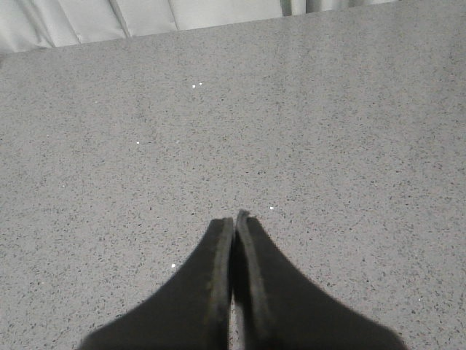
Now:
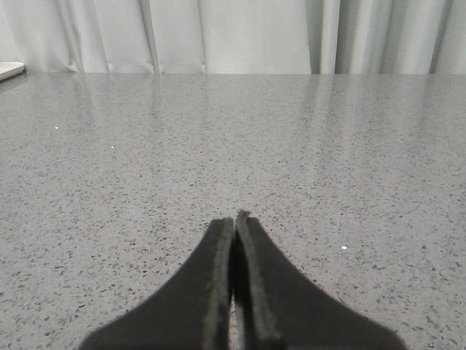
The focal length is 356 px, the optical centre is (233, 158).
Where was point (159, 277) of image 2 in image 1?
hidden
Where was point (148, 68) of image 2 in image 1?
[118, 34]
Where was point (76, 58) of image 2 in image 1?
[43, 34]
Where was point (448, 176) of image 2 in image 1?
[393, 169]
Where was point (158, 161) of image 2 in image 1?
[161, 184]
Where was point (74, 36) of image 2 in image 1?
[34, 11]
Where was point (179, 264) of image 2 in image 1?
hidden
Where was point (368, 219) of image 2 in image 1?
[327, 232]
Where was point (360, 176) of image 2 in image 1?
[324, 180]
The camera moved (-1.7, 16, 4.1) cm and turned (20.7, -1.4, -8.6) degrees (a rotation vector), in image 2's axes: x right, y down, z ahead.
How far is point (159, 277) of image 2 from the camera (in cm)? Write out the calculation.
In image 1: hidden, so can't triangulate
Depth by eye ≈ 20.6 cm
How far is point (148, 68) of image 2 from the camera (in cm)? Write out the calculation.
In image 1: (118, 34)
Lens distortion: small
Corrected for the turn = (118, 34) rotated by (-20.7, 1.4, 8.6) degrees = (144, 153)
Parallax in y = 153 − 68 = 85 px
Pixels from centre = 153 − 158 = -5 px
Depth = (focal length × move down − pixels from centre × move ahead) / parallax = (356 × 16 − (-5) × 4.1) / 85 = (5696 − (-20.5)) / 85 = 5716.5 / 85 = 67.3 cm
